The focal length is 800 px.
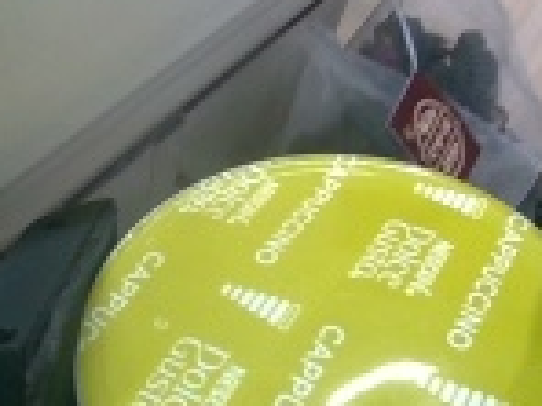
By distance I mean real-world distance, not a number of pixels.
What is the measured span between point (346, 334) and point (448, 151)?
84 millimetres

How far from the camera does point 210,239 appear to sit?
0.080 meters

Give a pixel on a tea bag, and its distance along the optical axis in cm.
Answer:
[422,100], 14.7 cm

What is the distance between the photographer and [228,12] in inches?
4.95

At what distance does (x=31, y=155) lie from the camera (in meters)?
0.090

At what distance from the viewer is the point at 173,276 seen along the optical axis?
7.7cm

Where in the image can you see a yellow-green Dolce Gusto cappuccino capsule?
[353,374]

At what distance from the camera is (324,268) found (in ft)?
0.252

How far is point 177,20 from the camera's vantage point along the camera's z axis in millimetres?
115

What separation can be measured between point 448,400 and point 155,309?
0.028 m

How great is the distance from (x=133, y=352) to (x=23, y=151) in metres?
0.037

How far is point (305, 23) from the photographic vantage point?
0.491 feet

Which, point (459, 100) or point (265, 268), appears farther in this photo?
point (459, 100)

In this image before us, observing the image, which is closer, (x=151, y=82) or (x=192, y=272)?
(x=192, y=272)

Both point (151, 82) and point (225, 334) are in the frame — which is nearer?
point (225, 334)

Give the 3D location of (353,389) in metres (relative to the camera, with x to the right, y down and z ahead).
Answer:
(0.007, 0.016, 0.067)

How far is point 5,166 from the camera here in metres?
0.086

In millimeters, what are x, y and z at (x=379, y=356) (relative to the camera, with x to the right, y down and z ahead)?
(9, 13, 69)
